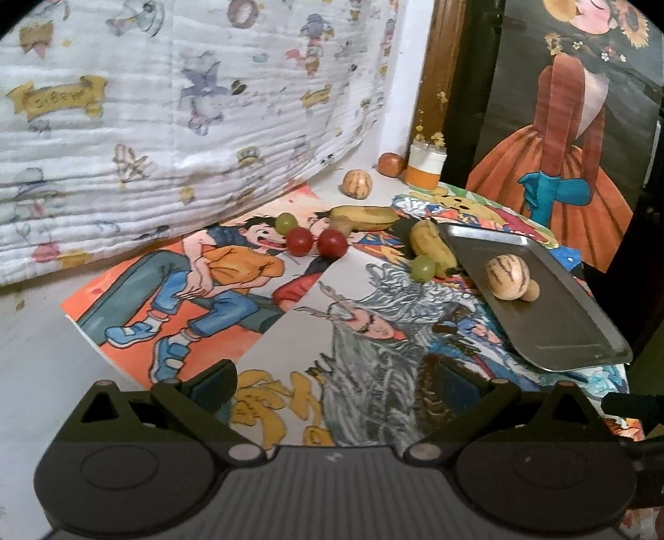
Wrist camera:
The breadth of the red tomato at 298,239 is about 2.8cm.
The vector from the cartoon-printed tabletop cover at 148,121 to the rectangular grey metal tray at 561,330 has a length of 44.0cm.
Measured in 3D, the distance from the red tomato at 298,239 to the small tan round fruit at 508,272 is 22.1cm.
